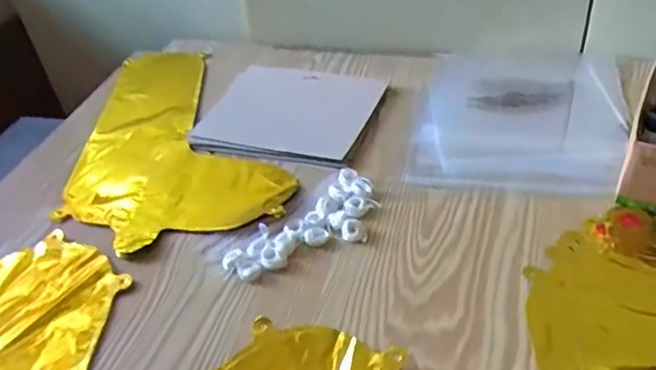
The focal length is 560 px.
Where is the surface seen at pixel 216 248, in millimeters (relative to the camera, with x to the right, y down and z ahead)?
(-104, 59, 524)

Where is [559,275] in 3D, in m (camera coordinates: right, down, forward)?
(0.190, 0.074, 0.463)

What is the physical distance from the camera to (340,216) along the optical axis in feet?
1.75

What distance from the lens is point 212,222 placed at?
55.7cm

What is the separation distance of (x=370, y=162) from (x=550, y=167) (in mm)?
184

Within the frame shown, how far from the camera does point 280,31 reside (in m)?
0.90

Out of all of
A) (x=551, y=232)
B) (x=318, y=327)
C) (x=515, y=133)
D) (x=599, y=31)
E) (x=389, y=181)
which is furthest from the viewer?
(x=599, y=31)

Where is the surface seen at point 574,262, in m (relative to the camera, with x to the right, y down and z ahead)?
(0.207, 0.065, 0.473)

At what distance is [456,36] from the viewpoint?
3.146 feet

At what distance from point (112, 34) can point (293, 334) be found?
2.330 feet

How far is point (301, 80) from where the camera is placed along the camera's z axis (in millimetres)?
760

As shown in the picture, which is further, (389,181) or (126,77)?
(126,77)

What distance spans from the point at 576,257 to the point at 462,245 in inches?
3.70

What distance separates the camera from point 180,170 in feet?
2.08

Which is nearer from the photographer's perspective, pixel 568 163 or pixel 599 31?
pixel 568 163

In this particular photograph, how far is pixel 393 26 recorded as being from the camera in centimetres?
94.8

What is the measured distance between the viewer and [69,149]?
27.66 inches

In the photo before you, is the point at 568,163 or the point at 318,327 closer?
the point at 318,327

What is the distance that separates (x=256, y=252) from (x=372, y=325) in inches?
5.14

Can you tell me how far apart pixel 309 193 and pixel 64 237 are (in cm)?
24.9

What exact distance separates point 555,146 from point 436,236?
0.636ft

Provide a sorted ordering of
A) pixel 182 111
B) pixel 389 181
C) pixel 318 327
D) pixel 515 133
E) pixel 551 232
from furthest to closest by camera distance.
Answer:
1. pixel 182 111
2. pixel 515 133
3. pixel 389 181
4. pixel 551 232
5. pixel 318 327

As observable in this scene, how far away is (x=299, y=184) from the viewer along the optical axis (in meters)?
0.58
